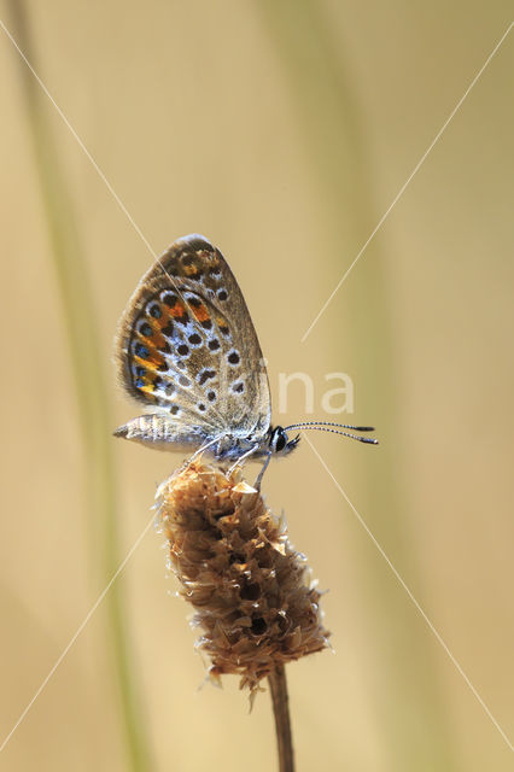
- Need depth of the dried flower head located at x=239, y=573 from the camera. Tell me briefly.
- The dried flower head located at x=239, y=573 sits about 5.1cm away.
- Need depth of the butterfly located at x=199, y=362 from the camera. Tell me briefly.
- The butterfly located at x=199, y=362 sits about 6.9cm away.
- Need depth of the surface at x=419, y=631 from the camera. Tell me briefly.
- The surface at x=419, y=631 sits about 7.3cm away.
